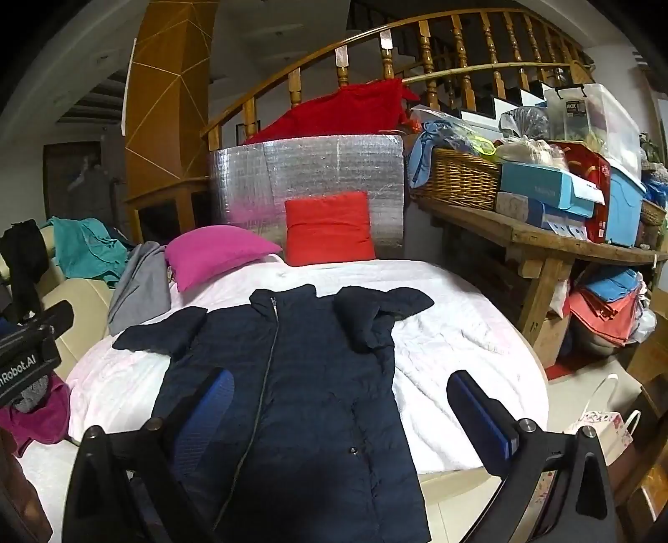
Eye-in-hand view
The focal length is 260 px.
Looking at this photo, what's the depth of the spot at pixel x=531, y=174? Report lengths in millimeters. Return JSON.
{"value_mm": 526}
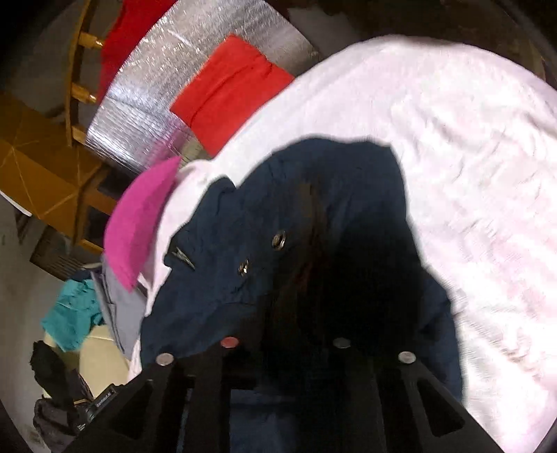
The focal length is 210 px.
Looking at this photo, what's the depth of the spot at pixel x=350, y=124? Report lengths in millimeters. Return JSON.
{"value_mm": 248}
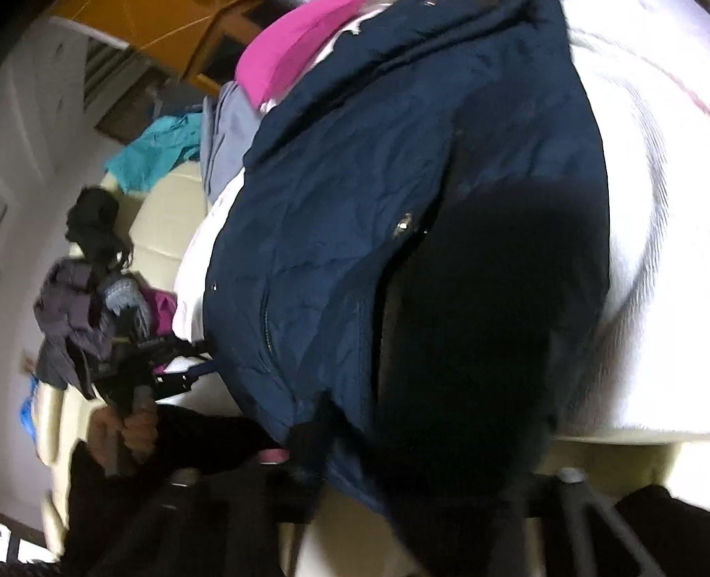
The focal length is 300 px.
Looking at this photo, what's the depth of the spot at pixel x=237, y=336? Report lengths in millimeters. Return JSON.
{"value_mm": 277}
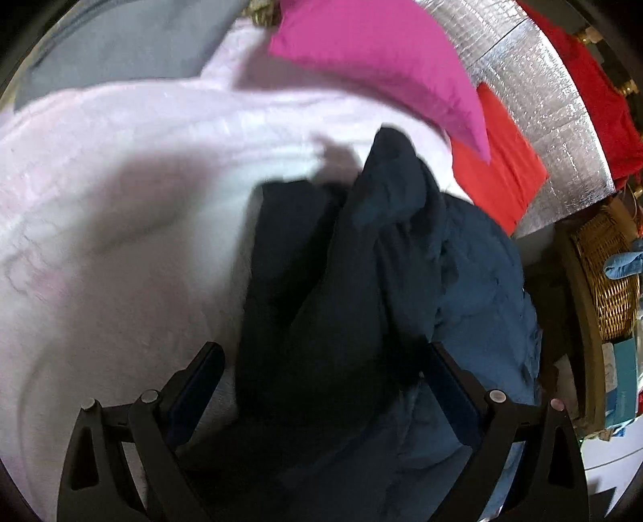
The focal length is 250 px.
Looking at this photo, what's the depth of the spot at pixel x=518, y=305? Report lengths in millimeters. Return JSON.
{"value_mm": 178}
